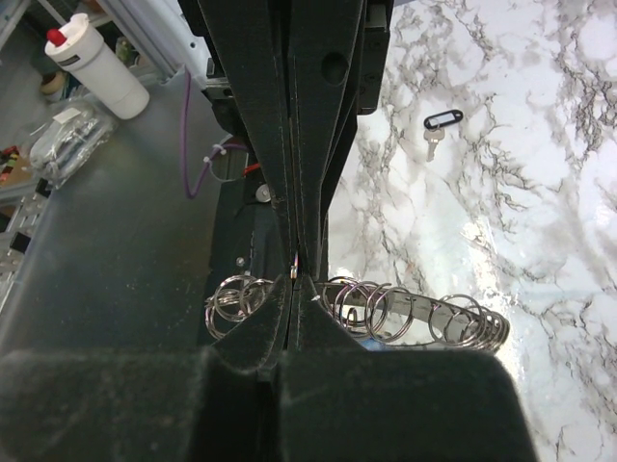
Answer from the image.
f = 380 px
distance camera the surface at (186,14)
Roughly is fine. Roughly 5 inches.
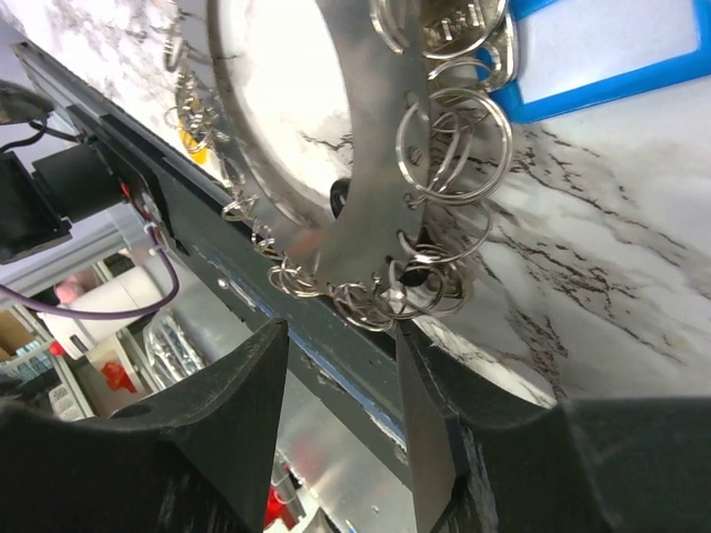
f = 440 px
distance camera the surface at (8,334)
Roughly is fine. Roughly 82 inches.
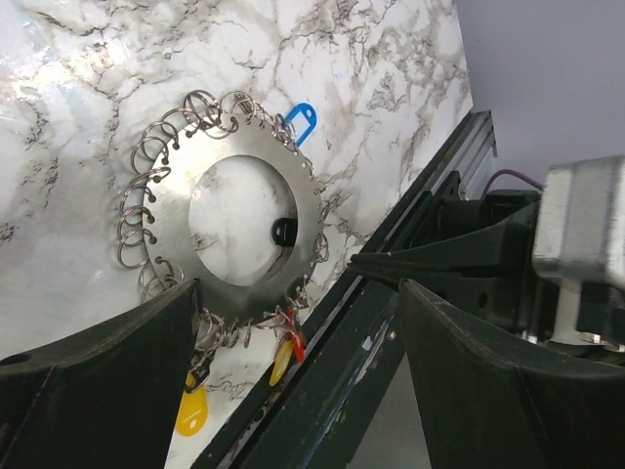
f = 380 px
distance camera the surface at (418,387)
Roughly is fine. Roughly 5 inches.
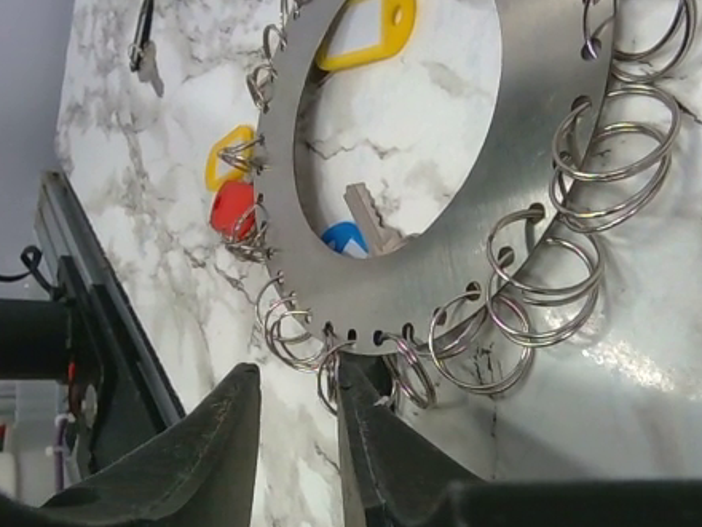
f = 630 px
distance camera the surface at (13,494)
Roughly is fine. Roughly 27 inches.
